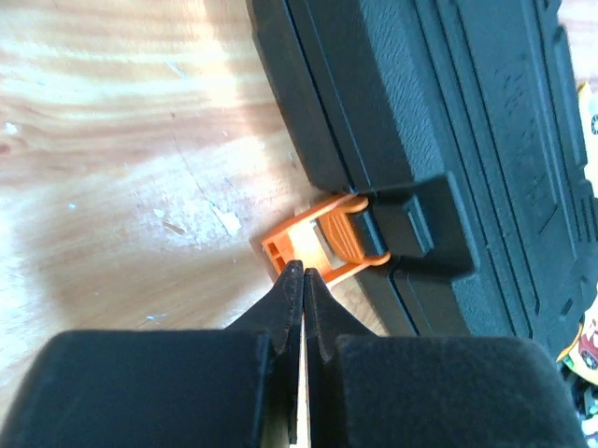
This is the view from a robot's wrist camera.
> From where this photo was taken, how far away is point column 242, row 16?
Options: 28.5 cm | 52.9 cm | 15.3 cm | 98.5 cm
15.3 cm
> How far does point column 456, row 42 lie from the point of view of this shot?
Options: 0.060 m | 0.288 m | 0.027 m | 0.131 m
0.131 m
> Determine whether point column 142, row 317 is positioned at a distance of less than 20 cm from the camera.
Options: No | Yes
Yes
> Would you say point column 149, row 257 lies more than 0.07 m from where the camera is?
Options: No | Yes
Yes
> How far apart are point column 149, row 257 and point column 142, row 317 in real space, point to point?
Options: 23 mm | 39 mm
23 mm
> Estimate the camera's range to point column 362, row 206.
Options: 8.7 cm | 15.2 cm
15.2 cm
